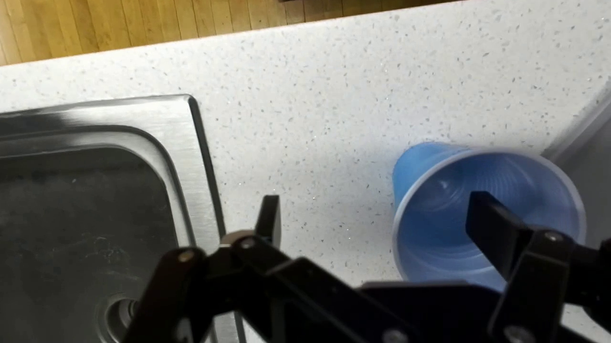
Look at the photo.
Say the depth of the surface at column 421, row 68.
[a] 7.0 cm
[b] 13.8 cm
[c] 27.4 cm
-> c
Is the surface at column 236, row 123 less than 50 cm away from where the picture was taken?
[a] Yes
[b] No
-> a
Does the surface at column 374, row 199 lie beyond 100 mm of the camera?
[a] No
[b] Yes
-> b
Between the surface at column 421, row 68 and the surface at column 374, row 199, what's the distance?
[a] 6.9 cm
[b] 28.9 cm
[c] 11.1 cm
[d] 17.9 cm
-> c
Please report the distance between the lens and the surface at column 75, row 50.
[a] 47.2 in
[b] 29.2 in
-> a
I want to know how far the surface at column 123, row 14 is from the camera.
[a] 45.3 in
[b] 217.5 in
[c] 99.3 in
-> a
